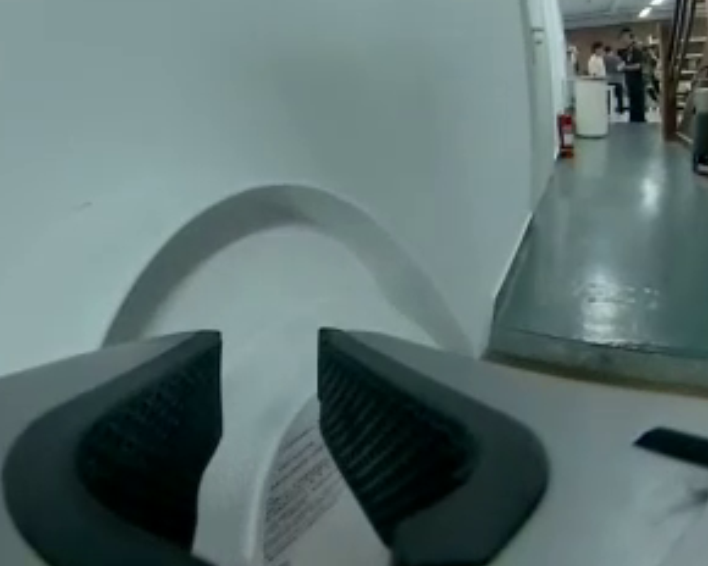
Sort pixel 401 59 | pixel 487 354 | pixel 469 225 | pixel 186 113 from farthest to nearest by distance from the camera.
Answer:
1. pixel 487 354
2. pixel 469 225
3. pixel 401 59
4. pixel 186 113

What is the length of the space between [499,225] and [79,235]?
45.81 inches

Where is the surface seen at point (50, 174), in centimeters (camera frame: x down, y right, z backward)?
(-5.0, -17.1, -16.0)

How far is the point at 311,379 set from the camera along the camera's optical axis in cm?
29.2

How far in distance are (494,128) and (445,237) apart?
479 mm

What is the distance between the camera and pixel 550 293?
141.0cm

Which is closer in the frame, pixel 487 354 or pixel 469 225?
pixel 469 225

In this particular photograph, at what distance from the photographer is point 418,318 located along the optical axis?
0.374m

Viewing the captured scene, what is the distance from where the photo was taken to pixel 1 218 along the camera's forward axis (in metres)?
0.144

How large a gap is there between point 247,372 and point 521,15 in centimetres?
186.4

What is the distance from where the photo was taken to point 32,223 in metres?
0.159

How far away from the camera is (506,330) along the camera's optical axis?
1293mm

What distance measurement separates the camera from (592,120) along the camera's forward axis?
3668 mm

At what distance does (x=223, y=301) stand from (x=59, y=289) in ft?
0.325

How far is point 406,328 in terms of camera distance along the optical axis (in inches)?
14.59

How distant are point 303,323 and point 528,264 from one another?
1.537 meters

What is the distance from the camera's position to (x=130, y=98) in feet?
0.617

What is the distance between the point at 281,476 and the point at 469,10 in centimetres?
98.6

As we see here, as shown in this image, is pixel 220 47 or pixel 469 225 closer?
pixel 220 47

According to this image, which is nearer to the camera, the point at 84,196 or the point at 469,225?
the point at 84,196

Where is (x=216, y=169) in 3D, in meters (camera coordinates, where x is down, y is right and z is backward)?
(-0.083, -0.104, -0.259)

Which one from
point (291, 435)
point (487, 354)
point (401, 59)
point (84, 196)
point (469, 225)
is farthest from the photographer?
point (487, 354)

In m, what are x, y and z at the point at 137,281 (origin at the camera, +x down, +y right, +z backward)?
(0.004, -0.095, -0.152)
